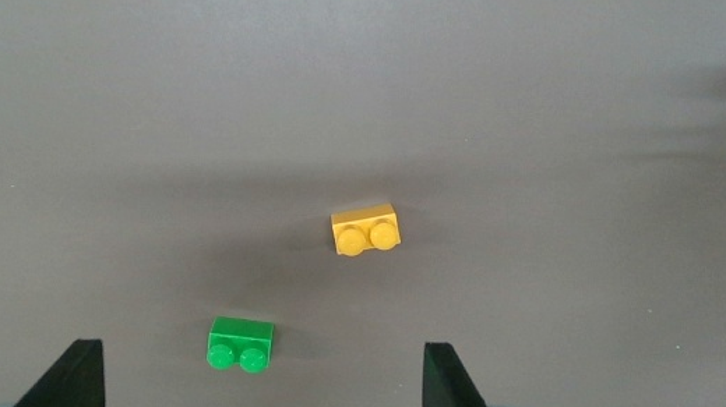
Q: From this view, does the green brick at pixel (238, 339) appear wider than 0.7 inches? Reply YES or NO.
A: YES
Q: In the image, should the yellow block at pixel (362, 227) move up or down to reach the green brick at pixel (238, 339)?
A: down
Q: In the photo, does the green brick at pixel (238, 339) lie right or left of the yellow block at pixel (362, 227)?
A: left
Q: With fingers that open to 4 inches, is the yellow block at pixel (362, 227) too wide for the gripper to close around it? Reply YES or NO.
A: NO
